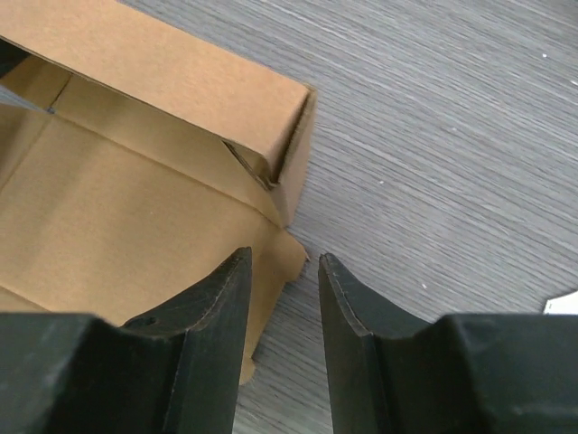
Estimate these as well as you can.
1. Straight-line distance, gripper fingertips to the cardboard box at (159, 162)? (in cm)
approx. 7.7 cm
